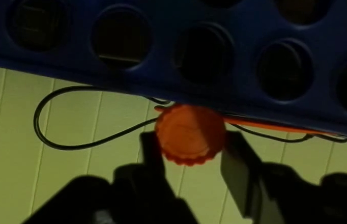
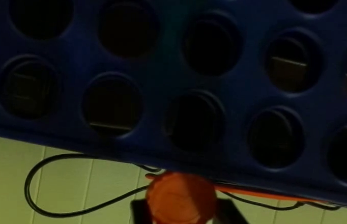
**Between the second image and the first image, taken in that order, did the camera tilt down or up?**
down

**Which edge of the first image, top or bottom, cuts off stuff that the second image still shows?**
top

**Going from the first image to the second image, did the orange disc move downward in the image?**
yes

